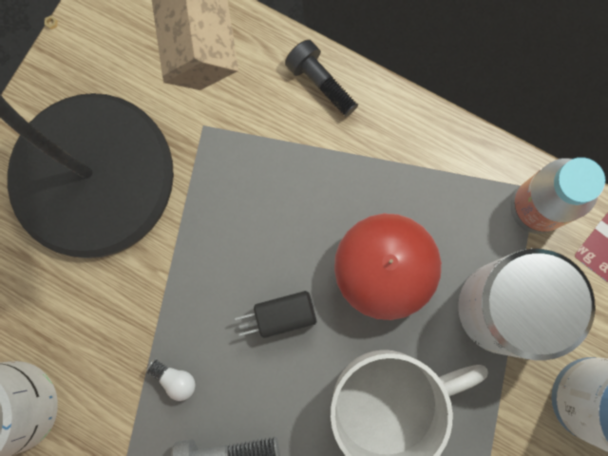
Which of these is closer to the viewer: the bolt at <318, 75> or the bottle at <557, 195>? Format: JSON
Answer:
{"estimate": "bottle"}
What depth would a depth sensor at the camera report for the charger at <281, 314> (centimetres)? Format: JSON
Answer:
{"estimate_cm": 55.8}
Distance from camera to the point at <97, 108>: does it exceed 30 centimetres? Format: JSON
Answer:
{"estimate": true}
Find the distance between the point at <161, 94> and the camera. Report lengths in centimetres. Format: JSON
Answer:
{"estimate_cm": 62.0}
